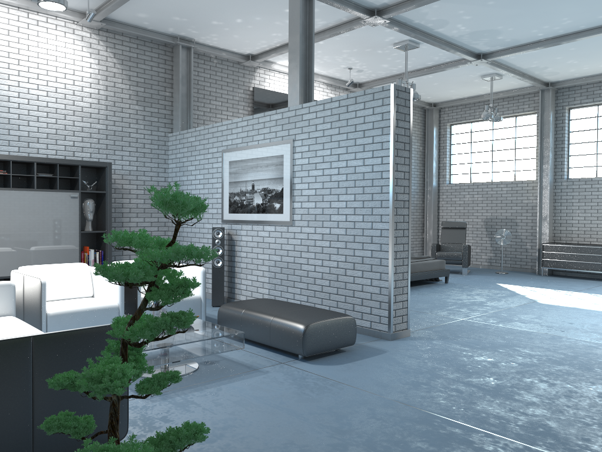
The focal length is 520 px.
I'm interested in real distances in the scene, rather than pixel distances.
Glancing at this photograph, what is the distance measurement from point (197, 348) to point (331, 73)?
7511 millimetres

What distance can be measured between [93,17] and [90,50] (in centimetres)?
95

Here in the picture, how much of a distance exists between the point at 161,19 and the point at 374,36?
320 cm

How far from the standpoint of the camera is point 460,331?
5.53 meters

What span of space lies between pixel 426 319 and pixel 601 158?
22.3ft

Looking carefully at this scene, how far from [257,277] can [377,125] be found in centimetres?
257

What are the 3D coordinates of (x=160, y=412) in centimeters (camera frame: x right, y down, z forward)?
(-87, 115, 322)

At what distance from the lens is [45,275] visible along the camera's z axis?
508cm

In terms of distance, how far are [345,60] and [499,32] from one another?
2.68m

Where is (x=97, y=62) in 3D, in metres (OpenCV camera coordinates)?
(-2.97, -2.38, 7.59)

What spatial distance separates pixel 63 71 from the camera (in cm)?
728

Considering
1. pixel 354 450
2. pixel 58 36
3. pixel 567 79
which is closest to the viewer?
pixel 354 450

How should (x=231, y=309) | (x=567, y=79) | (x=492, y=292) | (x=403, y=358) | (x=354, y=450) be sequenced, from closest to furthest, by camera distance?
(x=354, y=450) → (x=403, y=358) → (x=231, y=309) → (x=492, y=292) → (x=567, y=79)

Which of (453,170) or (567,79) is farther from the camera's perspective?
(453,170)

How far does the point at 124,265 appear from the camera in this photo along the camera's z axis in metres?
1.90

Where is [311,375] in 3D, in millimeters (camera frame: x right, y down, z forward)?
(78, 1141, 3976)

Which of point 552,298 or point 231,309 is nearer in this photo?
point 231,309

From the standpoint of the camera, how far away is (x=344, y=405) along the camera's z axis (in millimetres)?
3357

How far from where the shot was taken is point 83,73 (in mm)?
7463

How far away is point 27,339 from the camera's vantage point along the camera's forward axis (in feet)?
7.85

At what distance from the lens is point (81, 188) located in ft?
23.8

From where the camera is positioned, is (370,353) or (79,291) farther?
(79,291)

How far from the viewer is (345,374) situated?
4.03 meters
